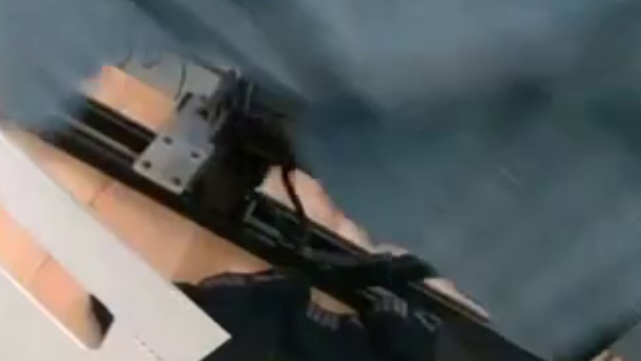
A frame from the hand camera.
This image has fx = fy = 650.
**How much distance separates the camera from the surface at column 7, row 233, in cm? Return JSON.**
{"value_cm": 49.7}

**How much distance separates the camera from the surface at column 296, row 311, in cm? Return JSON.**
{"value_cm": 57.6}

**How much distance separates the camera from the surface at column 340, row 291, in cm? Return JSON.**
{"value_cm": 62.8}

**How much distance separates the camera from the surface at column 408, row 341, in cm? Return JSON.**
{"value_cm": 57.5}

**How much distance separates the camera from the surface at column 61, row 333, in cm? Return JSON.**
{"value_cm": 24.3}

